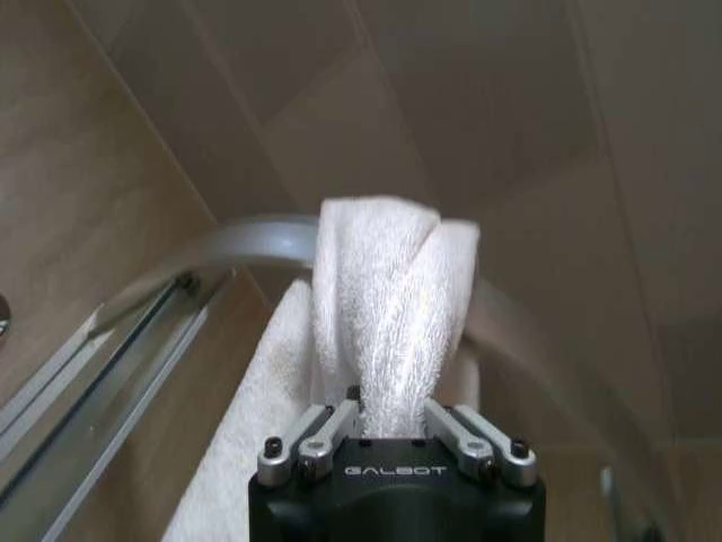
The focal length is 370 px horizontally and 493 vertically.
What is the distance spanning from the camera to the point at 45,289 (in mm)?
693

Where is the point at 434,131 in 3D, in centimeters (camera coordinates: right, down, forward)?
(12.9, -19.6, 66.9)

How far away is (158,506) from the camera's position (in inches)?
30.33

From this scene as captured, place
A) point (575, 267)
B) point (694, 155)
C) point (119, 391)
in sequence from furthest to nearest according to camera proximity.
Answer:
point (575, 267), point (694, 155), point (119, 391)

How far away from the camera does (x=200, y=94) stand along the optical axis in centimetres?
81.5

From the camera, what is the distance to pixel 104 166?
81.4 centimetres

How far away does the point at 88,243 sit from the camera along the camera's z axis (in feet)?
2.501

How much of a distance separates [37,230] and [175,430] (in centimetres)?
40.5

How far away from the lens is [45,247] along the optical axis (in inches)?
27.76

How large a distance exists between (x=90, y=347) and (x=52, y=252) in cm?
16.2

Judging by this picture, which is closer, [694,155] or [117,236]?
[694,155]

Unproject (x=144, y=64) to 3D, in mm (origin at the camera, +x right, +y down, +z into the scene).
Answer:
(-500, -358, 830)

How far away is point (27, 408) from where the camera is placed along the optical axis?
0.616 m

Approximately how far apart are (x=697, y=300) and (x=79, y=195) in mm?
1205

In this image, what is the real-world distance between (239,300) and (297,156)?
383 mm

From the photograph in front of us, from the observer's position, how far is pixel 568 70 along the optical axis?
0.551 meters

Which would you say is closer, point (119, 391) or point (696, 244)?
point (119, 391)

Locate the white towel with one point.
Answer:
(390, 305)
